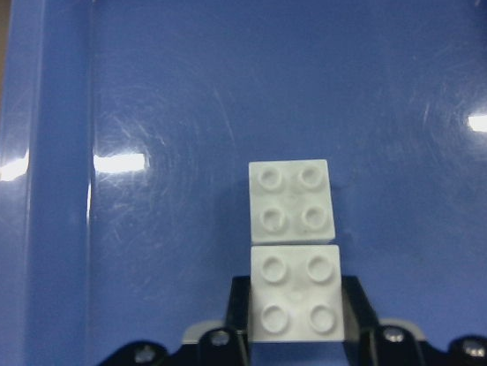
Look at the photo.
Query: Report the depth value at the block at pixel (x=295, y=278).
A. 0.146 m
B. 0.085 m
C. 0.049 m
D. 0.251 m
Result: A.
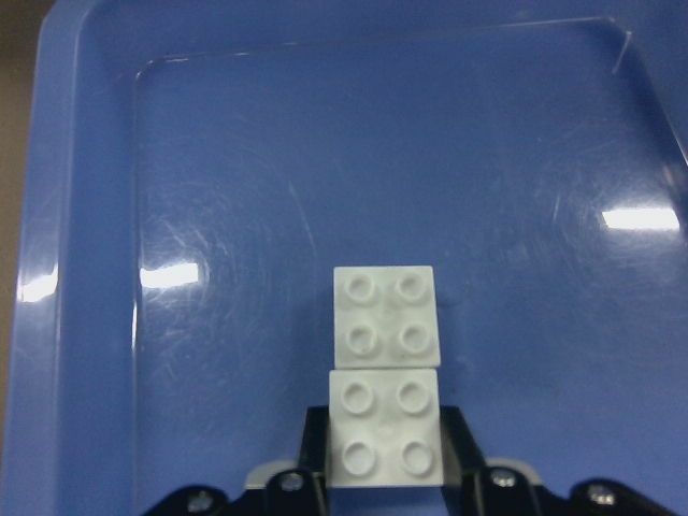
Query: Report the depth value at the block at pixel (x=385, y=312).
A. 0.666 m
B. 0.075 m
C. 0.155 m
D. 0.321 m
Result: C.
